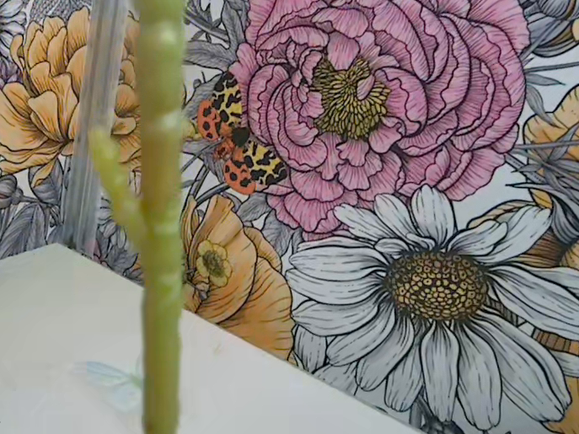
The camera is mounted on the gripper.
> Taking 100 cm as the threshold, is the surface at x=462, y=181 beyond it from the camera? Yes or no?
no
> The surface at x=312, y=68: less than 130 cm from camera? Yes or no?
yes
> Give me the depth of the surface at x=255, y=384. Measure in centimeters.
65.5
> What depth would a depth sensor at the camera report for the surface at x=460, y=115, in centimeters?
67.1
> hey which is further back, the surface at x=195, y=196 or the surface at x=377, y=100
surface at x=195, y=196
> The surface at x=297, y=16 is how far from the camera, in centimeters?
71.3
